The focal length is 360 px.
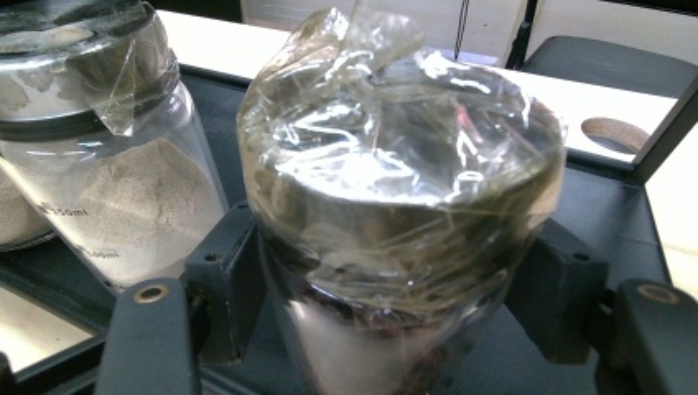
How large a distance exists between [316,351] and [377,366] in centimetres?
1.5

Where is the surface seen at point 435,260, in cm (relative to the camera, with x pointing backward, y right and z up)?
(-6.7, 1.6, -1.2)

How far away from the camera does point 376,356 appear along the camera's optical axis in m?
0.08

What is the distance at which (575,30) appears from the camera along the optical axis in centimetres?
131.5

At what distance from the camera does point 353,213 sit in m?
0.06

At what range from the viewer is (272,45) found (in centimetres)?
53.8

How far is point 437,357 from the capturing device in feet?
0.28

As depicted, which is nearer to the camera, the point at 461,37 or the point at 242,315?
the point at 242,315

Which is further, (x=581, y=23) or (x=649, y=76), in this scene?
(x=581, y=23)

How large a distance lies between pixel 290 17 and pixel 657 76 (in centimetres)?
142.2

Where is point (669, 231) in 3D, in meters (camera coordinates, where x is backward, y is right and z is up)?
(-0.274, 0.247, -0.025)

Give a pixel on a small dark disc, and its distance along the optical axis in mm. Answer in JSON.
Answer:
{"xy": [613, 132], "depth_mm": 373}

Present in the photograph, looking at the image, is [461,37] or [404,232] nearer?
[404,232]

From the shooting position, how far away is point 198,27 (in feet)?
1.94

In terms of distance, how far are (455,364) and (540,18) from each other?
1594mm

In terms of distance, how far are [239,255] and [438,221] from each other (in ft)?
0.14

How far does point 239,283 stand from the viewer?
3.10 inches

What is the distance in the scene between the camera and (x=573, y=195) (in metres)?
0.27
